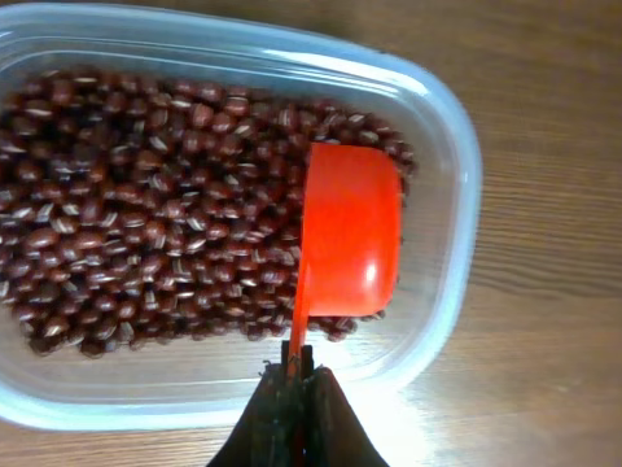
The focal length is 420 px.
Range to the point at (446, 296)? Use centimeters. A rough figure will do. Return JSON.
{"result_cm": 15}
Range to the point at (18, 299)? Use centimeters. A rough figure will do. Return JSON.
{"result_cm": 13}
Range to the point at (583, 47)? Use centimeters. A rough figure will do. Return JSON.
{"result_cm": 23}
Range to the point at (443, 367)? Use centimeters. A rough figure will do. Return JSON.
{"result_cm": 25}
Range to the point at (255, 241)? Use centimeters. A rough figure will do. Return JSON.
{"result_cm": 15}
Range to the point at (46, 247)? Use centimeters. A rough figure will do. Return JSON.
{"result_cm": 13}
